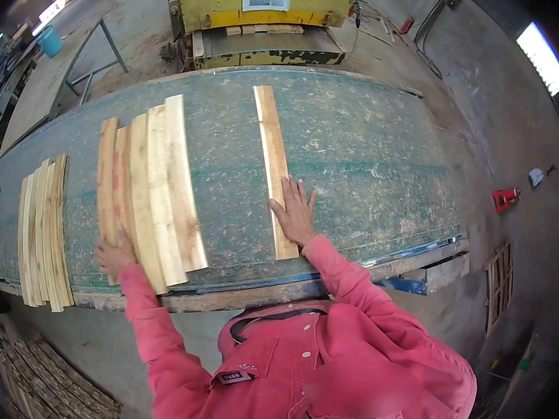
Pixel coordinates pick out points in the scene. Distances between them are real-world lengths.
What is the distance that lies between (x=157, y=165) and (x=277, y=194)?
0.33 metres

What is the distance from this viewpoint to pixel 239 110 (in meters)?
0.59

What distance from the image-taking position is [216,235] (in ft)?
1.68

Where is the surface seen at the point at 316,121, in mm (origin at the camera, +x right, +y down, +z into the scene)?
(117, -279, 633)

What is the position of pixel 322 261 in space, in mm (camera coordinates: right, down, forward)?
(92, 110, 446)

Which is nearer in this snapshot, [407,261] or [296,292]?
[296,292]

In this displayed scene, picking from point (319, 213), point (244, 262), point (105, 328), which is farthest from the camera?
point (105, 328)

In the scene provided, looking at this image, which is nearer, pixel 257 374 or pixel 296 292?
pixel 257 374

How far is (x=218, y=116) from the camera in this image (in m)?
0.58

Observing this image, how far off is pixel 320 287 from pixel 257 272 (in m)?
0.17

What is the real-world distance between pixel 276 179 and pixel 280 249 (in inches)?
6.85

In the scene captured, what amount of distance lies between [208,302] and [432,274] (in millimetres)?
745

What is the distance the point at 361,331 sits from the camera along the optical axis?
0.24 m

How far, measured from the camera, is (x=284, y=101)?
0.63m

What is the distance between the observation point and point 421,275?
2.042 feet

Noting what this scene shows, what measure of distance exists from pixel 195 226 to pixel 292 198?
9.58 inches

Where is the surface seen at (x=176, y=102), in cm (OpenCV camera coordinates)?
(-30.2, -32.6, 53.3)

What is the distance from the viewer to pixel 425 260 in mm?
601

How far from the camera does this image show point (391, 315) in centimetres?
26.5

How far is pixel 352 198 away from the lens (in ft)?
1.97

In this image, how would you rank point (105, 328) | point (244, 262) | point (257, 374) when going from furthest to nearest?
point (105, 328) → point (244, 262) → point (257, 374)

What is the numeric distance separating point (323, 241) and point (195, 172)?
36.3 cm

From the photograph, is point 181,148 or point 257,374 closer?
point 257,374
